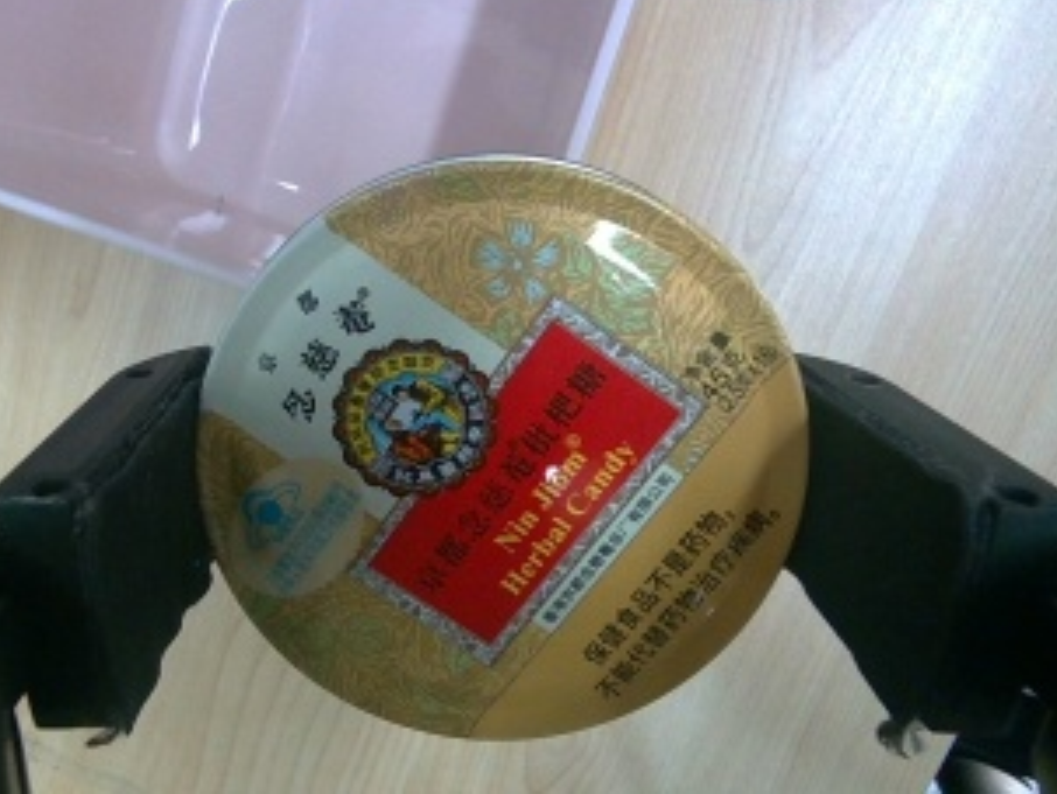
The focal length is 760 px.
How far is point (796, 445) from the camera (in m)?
0.085
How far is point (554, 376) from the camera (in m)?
0.081
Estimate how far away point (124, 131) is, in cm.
25.6
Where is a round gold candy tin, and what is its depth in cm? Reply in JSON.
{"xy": [505, 421], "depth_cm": 8.2}
